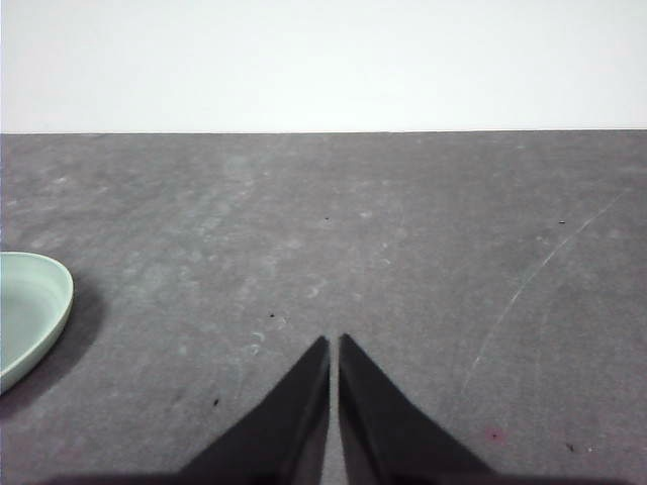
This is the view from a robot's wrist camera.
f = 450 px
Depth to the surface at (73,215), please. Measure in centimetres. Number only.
51.0

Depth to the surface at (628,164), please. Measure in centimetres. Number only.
56.4

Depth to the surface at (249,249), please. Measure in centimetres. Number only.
43.2

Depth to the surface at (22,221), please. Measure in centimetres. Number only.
50.3

